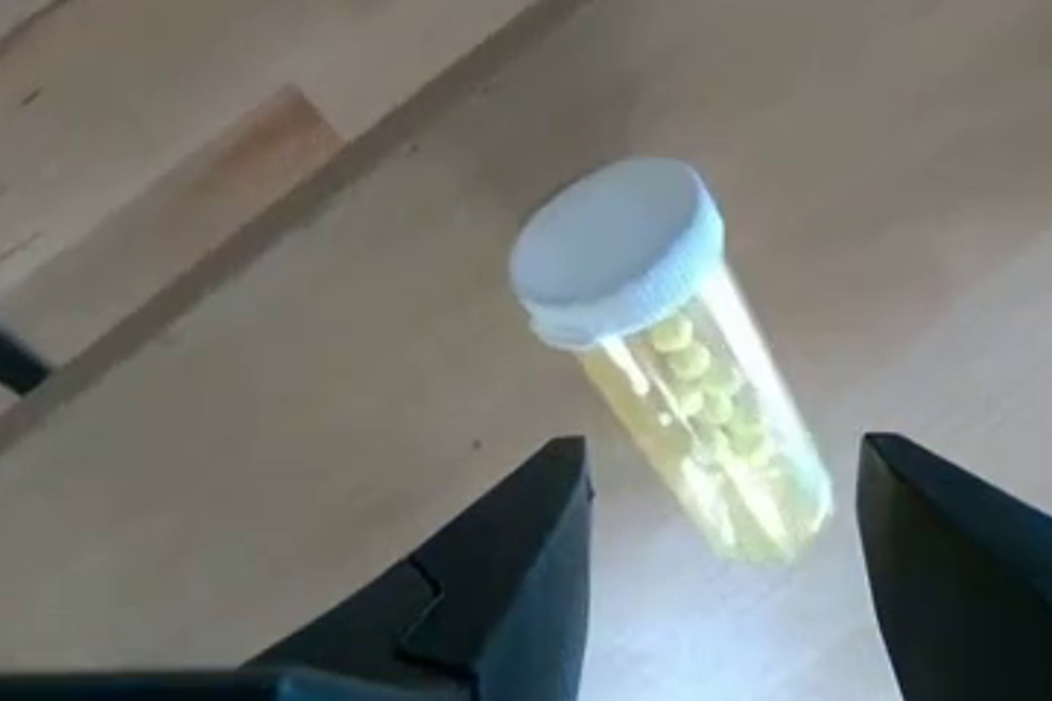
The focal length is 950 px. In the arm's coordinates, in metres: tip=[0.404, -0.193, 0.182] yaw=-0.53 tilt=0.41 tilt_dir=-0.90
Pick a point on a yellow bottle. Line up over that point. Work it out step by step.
Yellow bottle: pixel (676, 360)
Going straight down, the gripper lands at: (433, 74)
Offset right in the image ≈ -0.004 m
Offset up in the image ≈ 0.011 m (measured parallel to the ground, though from here the point appears below the landing spot)
Image right, in the arm's axes = (cos(yaw), sin(yaw)) = (cos(-0.53), sin(-0.53)) = (0.863, -0.506)
Image up, in the arm's axes = (-sin(yaw), cos(yaw)) = (0.506, 0.863)
Move = offset right * image right + offset up * image up = -0.004 * (0.863, -0.506) + 0.011 * (0.506, 0.863) = (0.002, 0.012) m
Goal = tip + move = (0.404, -0.193) + (0.002, 0.012) = (0.406, -0.181) m
Distance to move = sqrt(0.002^2 + 0.012^2) = 0.012 m
Lined up to begin with (within 0.02 m)? 0.012 < 0.02, so yes
